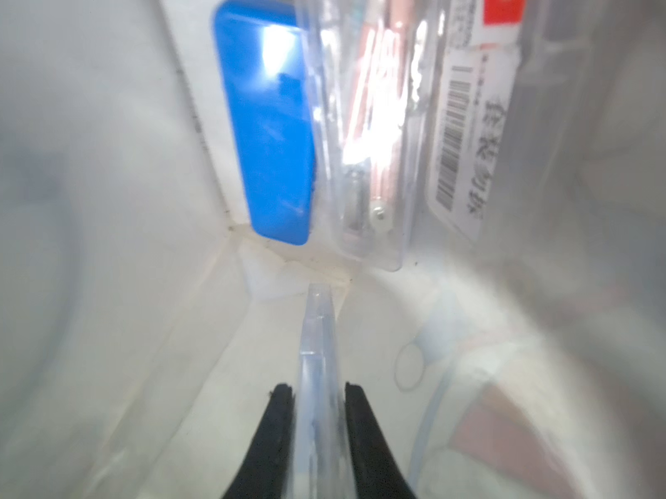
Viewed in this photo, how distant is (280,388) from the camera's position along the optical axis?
0.091m

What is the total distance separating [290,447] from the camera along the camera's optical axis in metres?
0.075

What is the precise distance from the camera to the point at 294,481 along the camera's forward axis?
6.7 centimetres

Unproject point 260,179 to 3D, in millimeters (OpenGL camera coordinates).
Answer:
(-42, 37, -157)

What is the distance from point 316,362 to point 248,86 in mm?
107

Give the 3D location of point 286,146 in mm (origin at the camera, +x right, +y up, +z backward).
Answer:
(-23, 48, -138)

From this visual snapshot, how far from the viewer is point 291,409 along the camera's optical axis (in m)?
0.083

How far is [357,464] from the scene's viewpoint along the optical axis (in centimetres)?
6.5

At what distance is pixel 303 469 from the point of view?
0.070 metres

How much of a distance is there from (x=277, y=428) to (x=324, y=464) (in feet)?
0.047

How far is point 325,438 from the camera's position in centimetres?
7.5

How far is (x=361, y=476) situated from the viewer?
0.205 feet

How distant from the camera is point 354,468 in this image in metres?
0.065

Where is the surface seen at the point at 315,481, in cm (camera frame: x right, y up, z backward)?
(-0.4, -5.3, -6.9)
